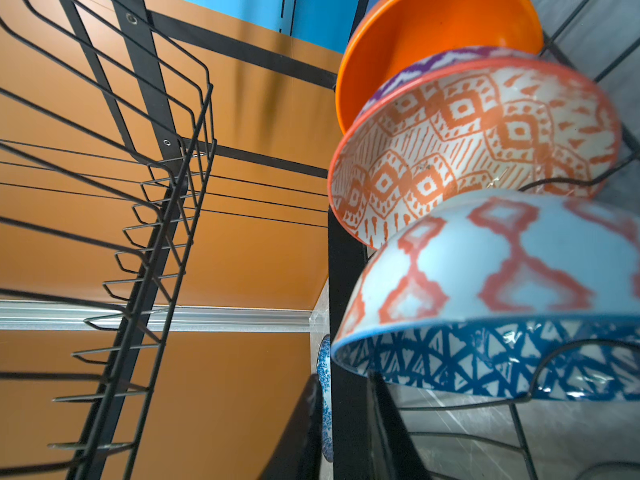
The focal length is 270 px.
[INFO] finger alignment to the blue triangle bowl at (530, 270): 0.037 meters to the right; 0.058 meters up
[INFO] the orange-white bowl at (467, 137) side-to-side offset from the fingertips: 0.071 meters to the right
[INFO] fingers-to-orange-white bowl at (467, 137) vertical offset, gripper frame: 0.064 meters up
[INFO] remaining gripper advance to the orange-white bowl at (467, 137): 0.094 meters
